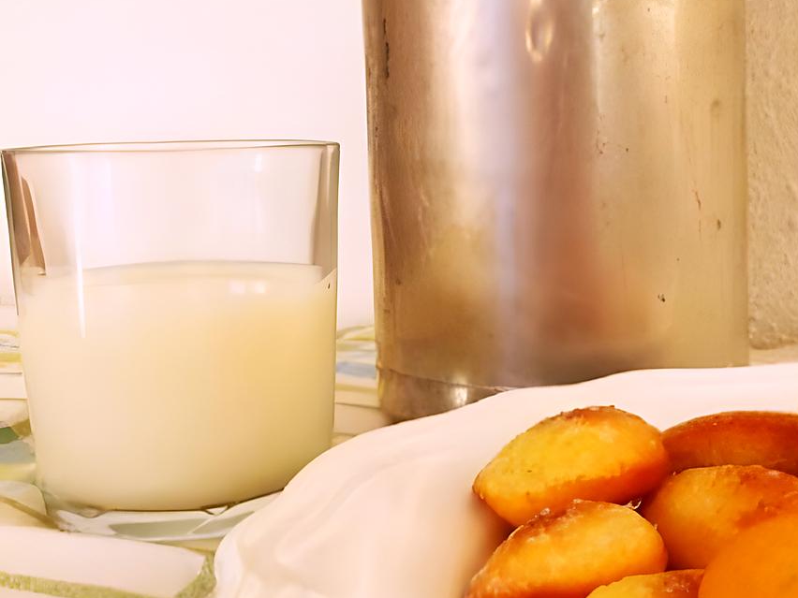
Input: is the camera less than 60 centimetres away from the white milk at (178, 379)
(Y/N)
Output: Y.
Input: How far off is pixel (226, 237) from the white milk at (178, 379), in centimeters? Roughly is fine. Answer in a sentence.
Output: The real-world distance between the white milk at (178, 379) and pixel (226, 237) is approximately 4 centimetres.
Input: Work out how far pixel (512, 287) is from pixel (264, 395). Give it in centimeters. Roughly is fine. Answer in a sentence.
Output: The estimated distance from pixel (264, 395) to pixel (512, 287) is 9 centimetres.
Input: distance from camera to pixel (512, 287), in centimeters? Roughly is fine. Answer in a sentence.
Output: From where the picture was taken, pixel (512, 287) is about 47 centimetres away.
Input: distance camera pixel (264, 395)
Give it in centimeters. Roughly is fine. Answer in a sentence.
Output: Seen from the camera, pixel (264, 395) lies at a depth of 42 centimetres.
Input: Pixel (145, 444): less than 100 centimetres from camera? (Y/N)
Output: Y.
Input: Give the depth of pixel (226, 237) relative to the camera. Give it in centimeters. Roughly is fine. Answer in a sentence.
Output: Pixel (226, 237) has a depth from the camera of 42 centimetres.
